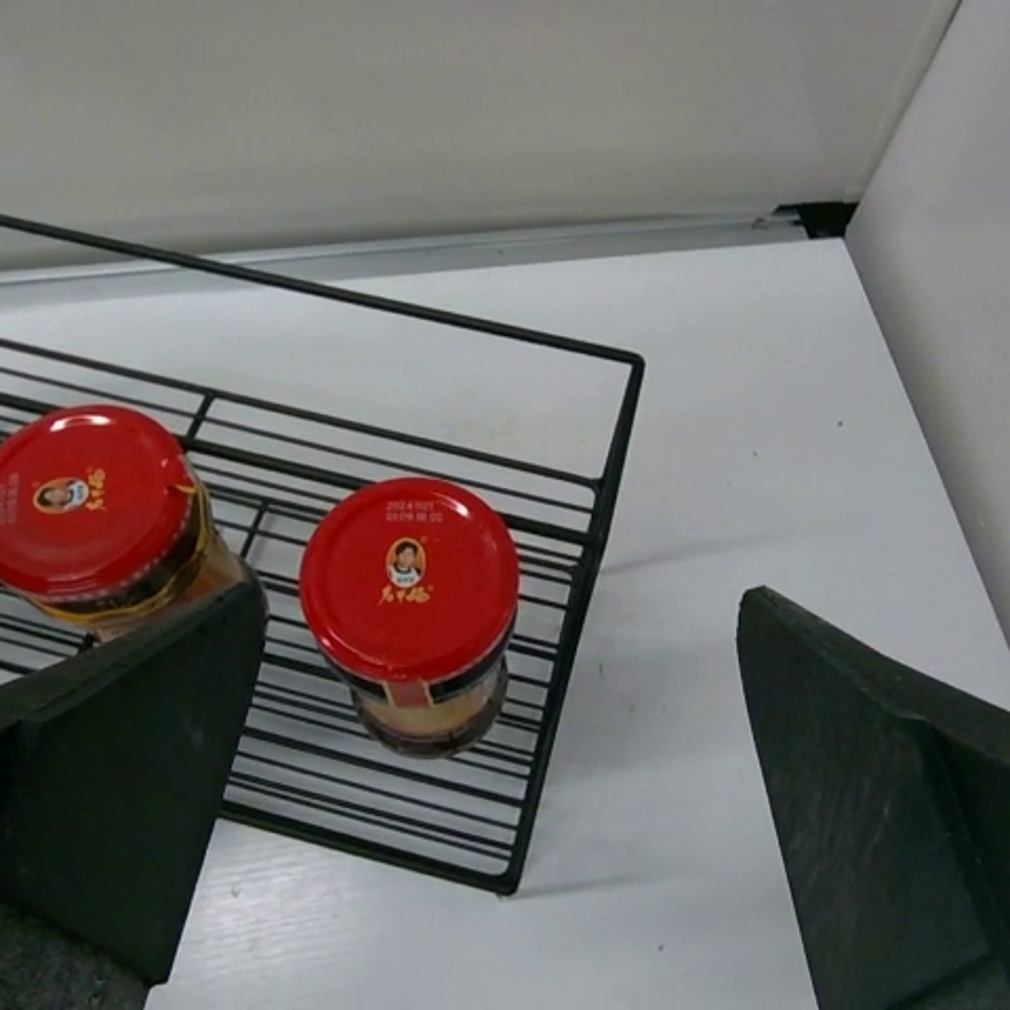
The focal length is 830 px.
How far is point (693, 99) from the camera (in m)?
0.585
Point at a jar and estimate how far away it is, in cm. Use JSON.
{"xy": [409, 573], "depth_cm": 24.7}
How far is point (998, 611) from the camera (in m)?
0.559
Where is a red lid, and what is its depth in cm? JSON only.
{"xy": [81, 499], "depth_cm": 25.0}
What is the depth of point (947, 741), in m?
0.077
